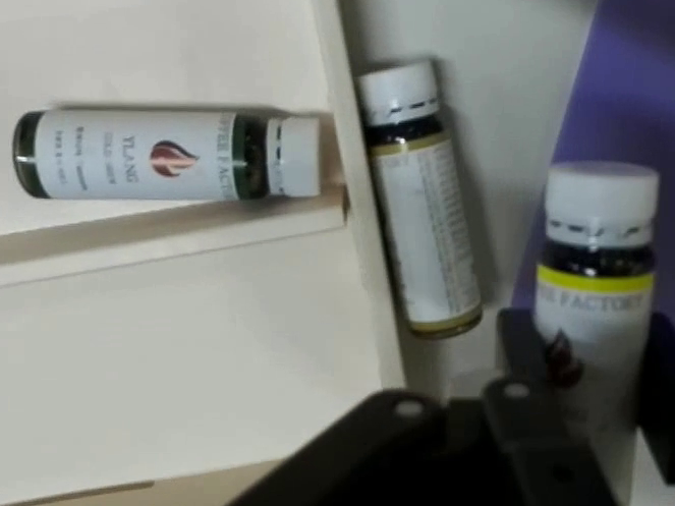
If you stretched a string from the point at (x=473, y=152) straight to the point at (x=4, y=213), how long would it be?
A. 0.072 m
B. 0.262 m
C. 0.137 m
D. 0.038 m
C
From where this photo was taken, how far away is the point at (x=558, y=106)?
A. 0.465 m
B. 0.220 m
B
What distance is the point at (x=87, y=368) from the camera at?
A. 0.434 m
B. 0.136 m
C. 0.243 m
C
